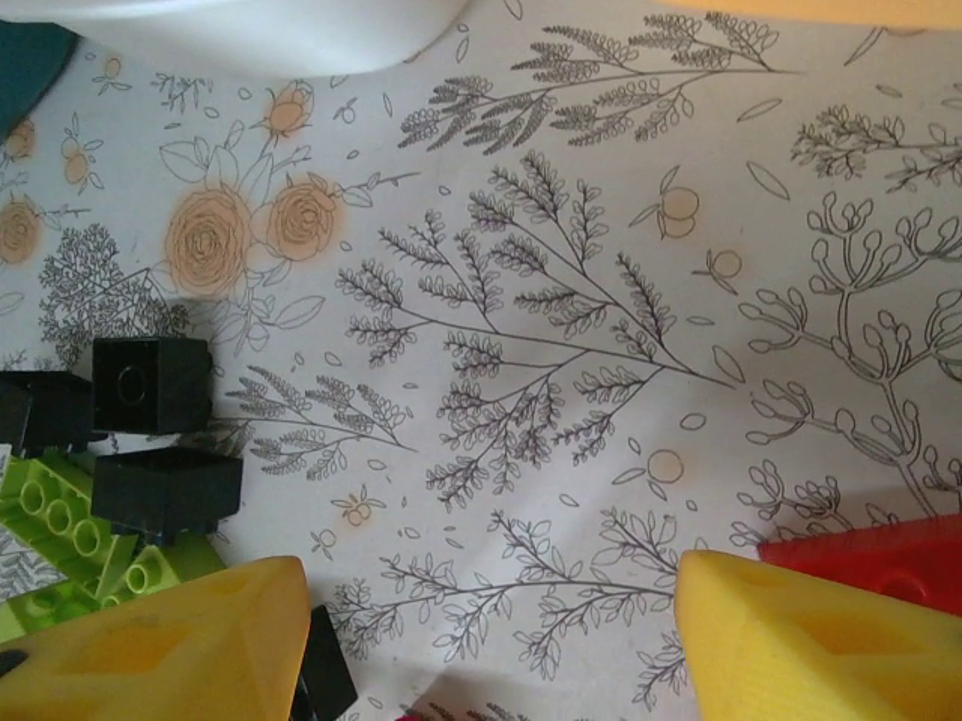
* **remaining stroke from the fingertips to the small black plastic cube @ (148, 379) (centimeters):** 10.0
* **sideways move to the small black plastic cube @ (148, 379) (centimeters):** left: 11.0
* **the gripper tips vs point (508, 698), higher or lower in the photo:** higher
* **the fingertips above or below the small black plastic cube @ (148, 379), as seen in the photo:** below
